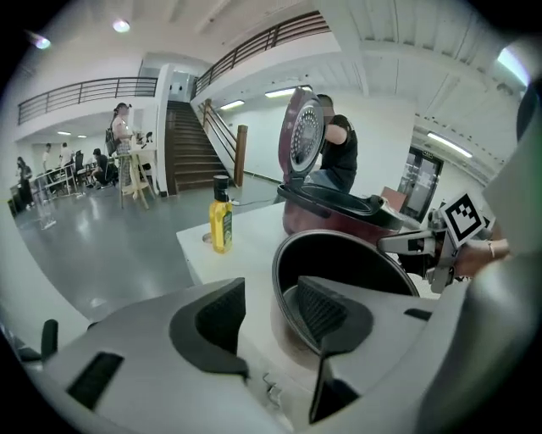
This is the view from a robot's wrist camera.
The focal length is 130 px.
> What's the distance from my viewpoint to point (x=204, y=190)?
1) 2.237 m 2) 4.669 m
1
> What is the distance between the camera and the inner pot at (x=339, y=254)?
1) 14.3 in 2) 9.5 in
2
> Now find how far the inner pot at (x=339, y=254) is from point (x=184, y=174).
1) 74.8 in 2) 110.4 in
2
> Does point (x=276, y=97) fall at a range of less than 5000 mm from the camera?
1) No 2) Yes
2
